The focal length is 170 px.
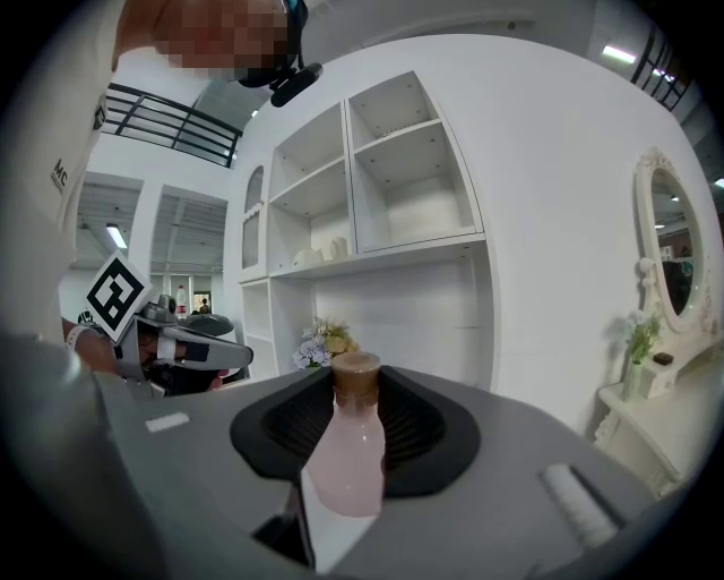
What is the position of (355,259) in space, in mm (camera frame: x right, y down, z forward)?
(-17, -66, 430)

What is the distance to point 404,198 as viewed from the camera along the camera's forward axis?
23.63 inches

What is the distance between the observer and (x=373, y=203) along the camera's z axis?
509 millimetres

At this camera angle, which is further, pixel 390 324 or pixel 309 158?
pixel 309 158

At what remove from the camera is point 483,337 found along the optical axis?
402 mm

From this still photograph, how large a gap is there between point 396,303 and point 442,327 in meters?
0.190

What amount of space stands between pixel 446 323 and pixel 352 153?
620mm

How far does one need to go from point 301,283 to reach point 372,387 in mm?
728

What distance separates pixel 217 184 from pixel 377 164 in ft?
6.819

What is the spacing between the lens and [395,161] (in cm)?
46.7

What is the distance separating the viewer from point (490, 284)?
303mm

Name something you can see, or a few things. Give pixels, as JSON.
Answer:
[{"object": "small pale-pink bottle", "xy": [343, 459]}]

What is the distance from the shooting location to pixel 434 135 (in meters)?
0.352

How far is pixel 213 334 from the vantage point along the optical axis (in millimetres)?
879

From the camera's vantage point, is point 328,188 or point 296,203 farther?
point 296,203

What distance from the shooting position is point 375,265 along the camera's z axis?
54.6 cm

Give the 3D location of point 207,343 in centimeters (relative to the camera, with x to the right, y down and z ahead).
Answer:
(-15.7, 5.9, 13.3)

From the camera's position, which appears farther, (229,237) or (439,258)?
(229,237)
